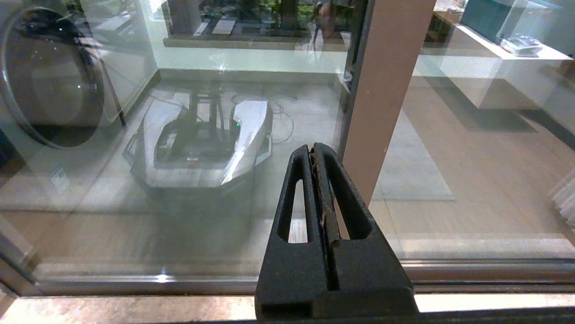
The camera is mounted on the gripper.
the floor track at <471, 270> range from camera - 0.938m
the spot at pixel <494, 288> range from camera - 0.968m
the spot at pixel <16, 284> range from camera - 0.925m
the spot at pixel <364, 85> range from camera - 0.409m
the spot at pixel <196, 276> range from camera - 1.016m
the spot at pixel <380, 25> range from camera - 0.350m
